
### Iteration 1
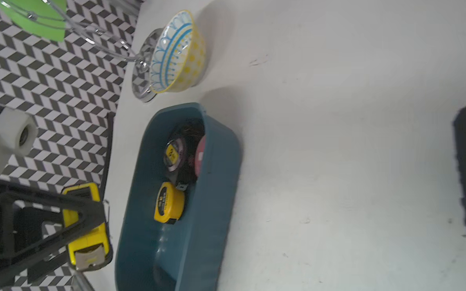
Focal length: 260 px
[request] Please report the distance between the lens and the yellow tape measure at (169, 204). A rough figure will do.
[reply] Depth: 33 cm.
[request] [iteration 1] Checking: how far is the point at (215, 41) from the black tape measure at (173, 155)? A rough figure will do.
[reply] Around 17 cm, point to point.

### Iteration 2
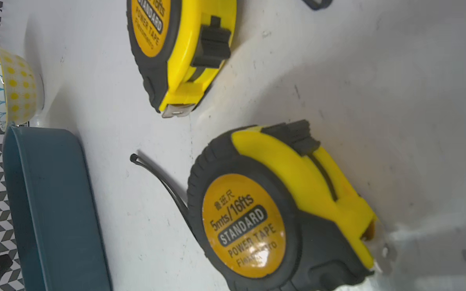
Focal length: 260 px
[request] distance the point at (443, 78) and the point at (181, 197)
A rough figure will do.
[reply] Roughly 14 cm.

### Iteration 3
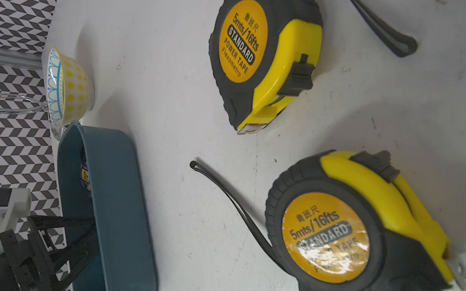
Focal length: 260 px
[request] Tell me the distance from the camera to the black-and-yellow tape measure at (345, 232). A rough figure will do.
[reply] The depth is 12 cm.
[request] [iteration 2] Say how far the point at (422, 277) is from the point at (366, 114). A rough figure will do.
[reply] About 6 cm.
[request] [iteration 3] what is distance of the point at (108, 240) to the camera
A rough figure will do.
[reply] Roughly 25 cm.
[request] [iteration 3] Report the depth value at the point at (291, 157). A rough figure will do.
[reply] That's 17 cm.
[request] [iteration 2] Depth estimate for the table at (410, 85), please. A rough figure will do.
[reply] Around 10 cm.
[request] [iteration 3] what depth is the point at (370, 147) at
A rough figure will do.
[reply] Around 15 cm.
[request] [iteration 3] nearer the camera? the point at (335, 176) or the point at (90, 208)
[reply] Going with the point at (335, 176).
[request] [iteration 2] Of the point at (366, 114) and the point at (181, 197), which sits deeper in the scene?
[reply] The point at (181, 197) is deeper.
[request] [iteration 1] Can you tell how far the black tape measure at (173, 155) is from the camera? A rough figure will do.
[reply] Somewhere near 34 cm.
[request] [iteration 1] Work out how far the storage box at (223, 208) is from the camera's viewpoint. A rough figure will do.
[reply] Approximately 28 cm.
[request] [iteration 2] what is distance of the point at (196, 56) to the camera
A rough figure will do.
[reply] Depth: 12 cm.
